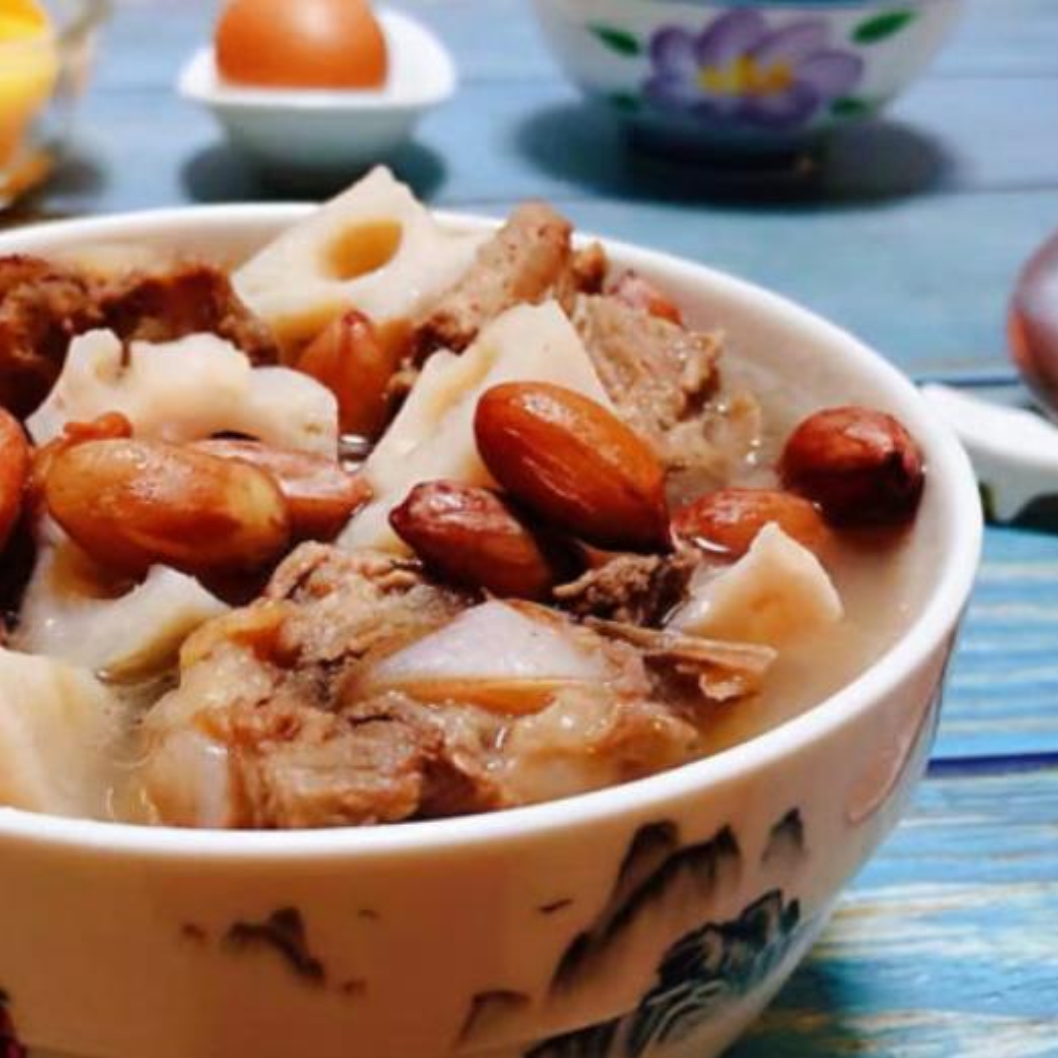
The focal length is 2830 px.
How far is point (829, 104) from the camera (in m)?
0.421
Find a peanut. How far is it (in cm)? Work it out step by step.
Pixel: (167, 508)
Endpoints: (45, 486), (289, 529)
Apparent span = sqrt((289 - 45)**2 + (529 - 486)**2) = 248 px
Physical span ~ 2.1 cm
Depth = focal length * physical span / apparent span = 2830 * 2.1 / 248 = 24.0 cm
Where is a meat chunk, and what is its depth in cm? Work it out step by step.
Pixel: (380, 732)
Endpoints: (153, 711), (697, 699)
Apparent span = sqrt((697 - 153)**2 + (711 - 699)**2) = 544 px
Physical span ~ 4.3 cm
Depth = focal length * physical span / apparent span = 2830 * 4.3 / 544 = 22.4 cm
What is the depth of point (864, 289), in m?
0.389
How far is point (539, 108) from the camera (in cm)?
46.4
